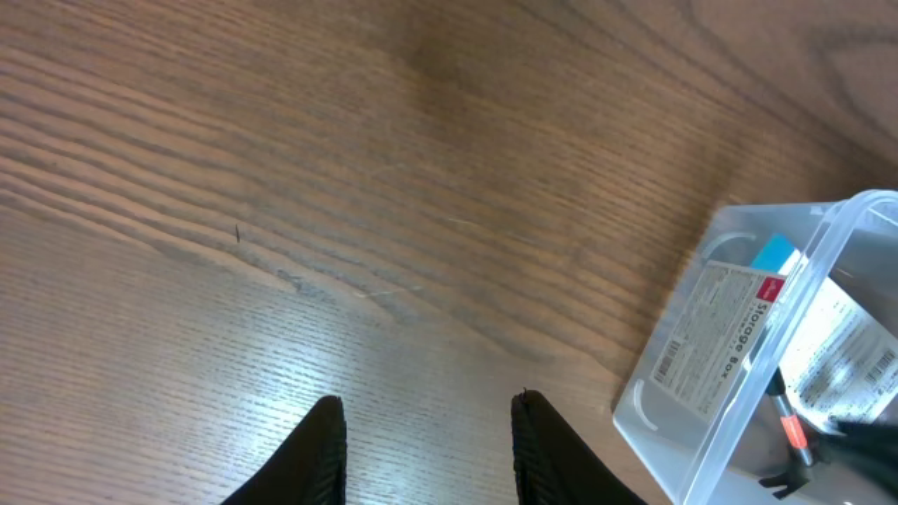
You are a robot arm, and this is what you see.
Along the approach direction, how far is the container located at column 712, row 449 past the fingertips?
7.7 cm
Gripper-to-container alignment offset, please.
12.1 cm to the right, 10.1 cm down
